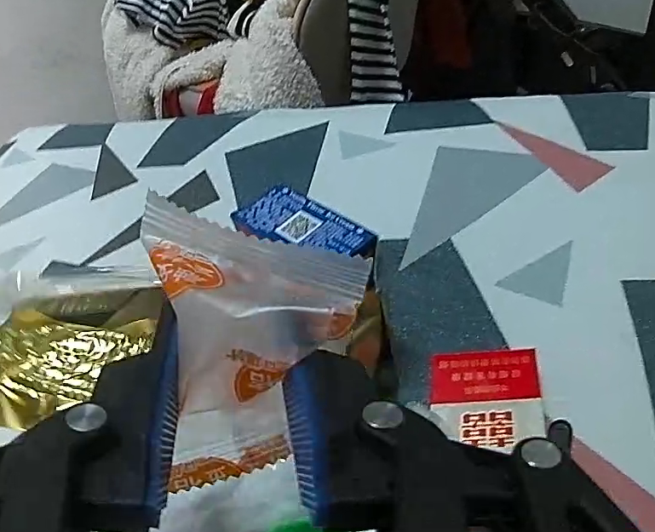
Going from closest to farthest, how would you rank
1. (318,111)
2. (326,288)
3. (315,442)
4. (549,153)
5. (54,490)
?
(54,490), (315,442), (326,288), (549,153), (318,111)

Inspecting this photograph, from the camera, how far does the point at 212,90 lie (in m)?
0.794

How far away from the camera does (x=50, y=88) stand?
1021 millimetres

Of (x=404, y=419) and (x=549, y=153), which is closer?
(x=404, y=419)

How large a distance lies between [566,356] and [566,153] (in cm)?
21.4

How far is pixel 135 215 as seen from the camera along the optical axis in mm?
464

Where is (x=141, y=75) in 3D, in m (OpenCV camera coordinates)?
(-0.342, -0.355, 0.888)

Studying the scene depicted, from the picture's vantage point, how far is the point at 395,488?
0.073m

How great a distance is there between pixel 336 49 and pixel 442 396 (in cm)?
56.5

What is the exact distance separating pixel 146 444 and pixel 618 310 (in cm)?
30.0

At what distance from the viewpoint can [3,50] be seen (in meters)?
0.913

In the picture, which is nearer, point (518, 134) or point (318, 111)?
point (518, 134)

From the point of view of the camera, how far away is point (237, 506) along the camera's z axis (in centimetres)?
20.1

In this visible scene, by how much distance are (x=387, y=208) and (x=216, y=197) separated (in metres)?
0.158

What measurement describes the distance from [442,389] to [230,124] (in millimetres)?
426

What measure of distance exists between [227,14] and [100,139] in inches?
14.38

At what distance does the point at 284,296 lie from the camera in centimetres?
11.0

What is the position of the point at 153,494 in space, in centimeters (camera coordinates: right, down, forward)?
(-2.4, 3.5, 7.0)

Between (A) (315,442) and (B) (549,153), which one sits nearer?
(A) (315,442)

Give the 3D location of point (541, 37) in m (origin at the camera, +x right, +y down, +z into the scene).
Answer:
(0.368, -0.355, 0.754)

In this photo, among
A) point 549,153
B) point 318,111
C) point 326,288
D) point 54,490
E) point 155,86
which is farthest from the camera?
point 155,86

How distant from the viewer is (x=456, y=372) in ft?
0.847

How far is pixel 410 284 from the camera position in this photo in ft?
1.132
